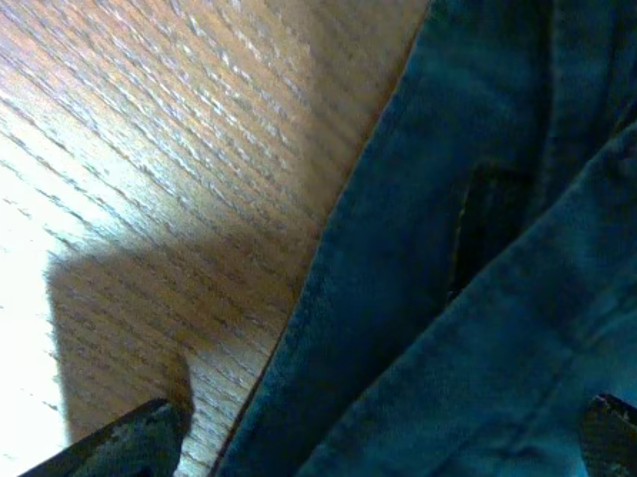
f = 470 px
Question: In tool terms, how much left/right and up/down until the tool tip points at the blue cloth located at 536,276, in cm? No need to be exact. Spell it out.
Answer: Right four centimetres and up two centimetres

